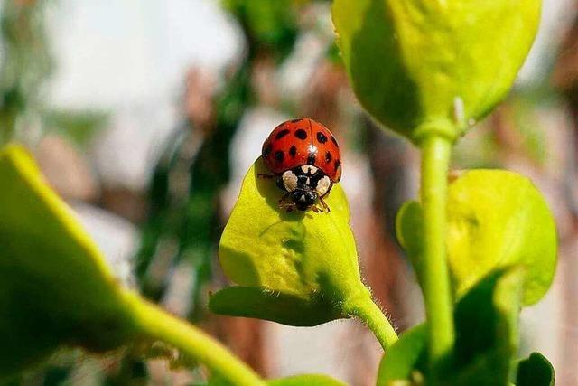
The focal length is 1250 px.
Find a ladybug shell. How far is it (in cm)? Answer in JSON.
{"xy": [302, 148], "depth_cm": 9.7}
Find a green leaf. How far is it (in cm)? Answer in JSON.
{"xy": [288, 258], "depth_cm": 8.1}
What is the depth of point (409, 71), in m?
0.076
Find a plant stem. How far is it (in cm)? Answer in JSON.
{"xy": [436, 245], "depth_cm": 7.1}
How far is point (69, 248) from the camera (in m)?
0.065
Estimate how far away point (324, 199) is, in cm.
8.6
